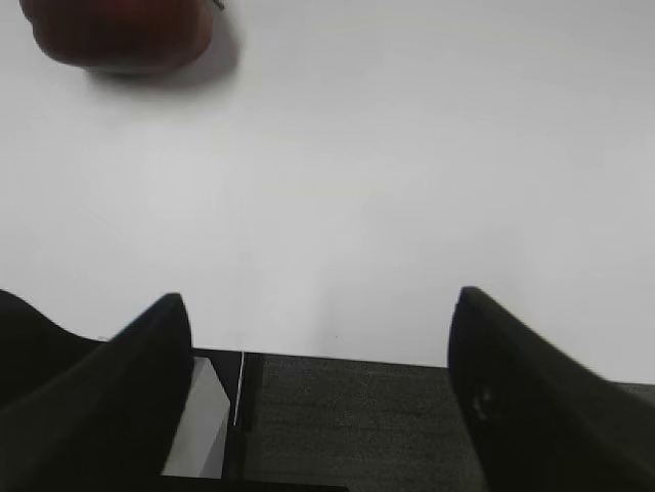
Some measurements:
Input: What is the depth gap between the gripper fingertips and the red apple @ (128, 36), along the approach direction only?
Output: Still 137 millimeters.
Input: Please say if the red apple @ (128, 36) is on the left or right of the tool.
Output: Looks like left.
